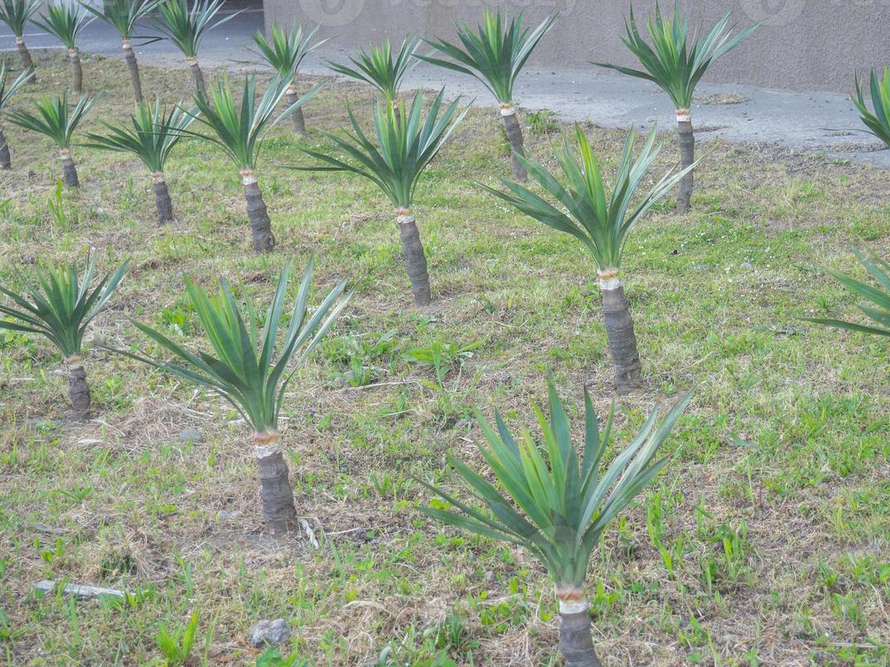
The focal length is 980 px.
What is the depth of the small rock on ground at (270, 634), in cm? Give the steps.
Endpoints: (250, 634), (290, 631)
Real size ≈ 11.0 cm
Size in pixels = sqrt((290 - 250)^2 + (634 - 631)^2) = 40 px
Distance from the camera = focal length * real size / size in pixels = 980 * 11.0 / 40 = 269.5 cm
